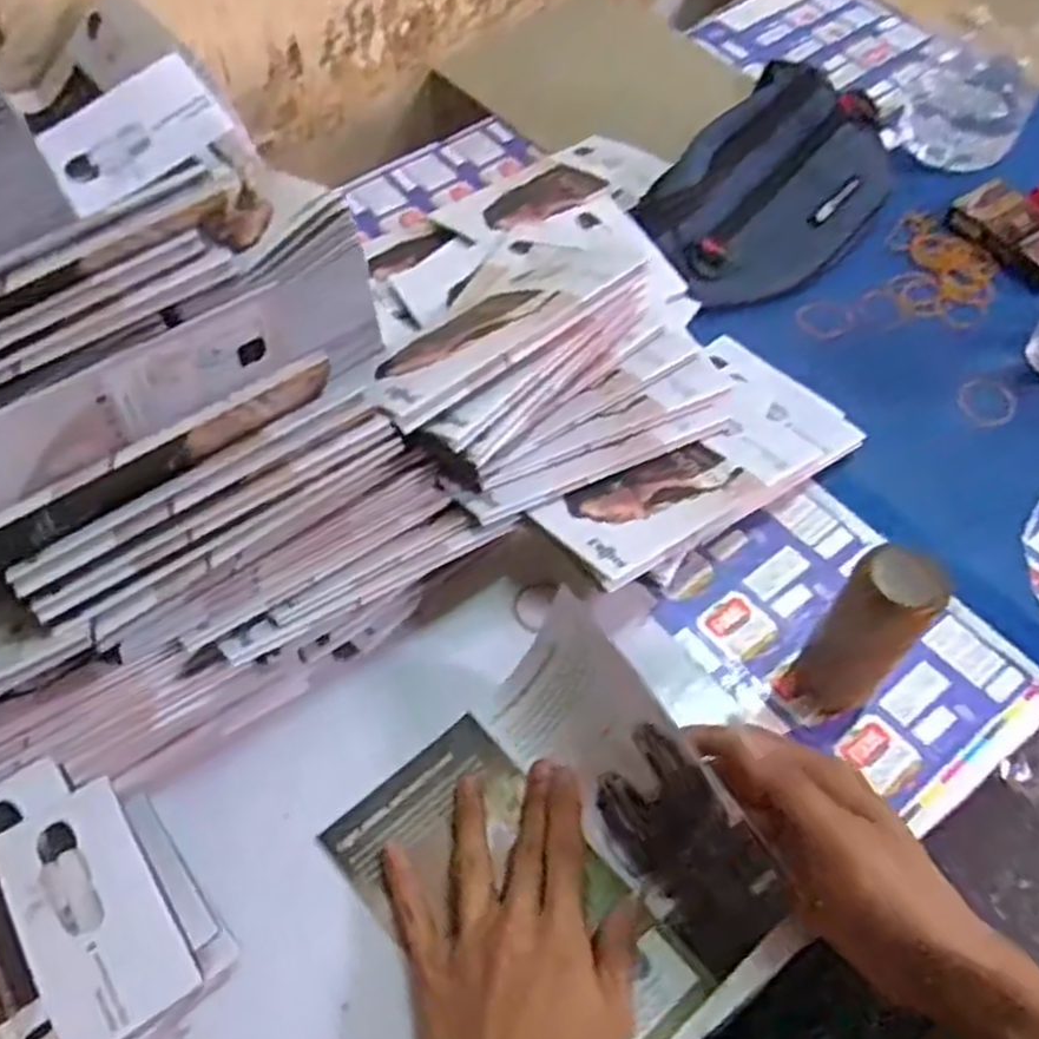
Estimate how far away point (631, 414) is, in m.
0.487
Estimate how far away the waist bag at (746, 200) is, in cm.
64.5
